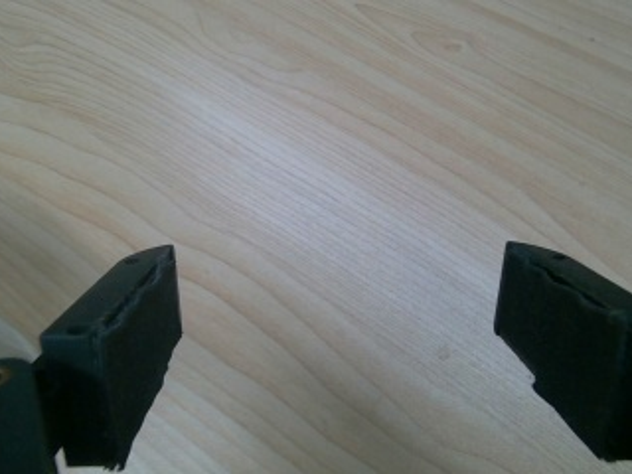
Query: Work out how far the spot at x=388, y=50 is from the camera's viewpoint. Measure in cm.
Result: Approximately 23.8 cm.
Query: Does the spot at x=368, y=378 sit beyond the 23 cm mark from the camera? Answer yes or no.
Result: No.
Query: For the spot at x=587, y=74 and the spot at x=105, y=403, whose distance to the camera is larger?
Result: The spot at x=587, y=74.
Query: Tell me the distance from the viewpoint to the spot at x=157, y=91. Measure in cm.
Result: Approximately 22.3 cm.
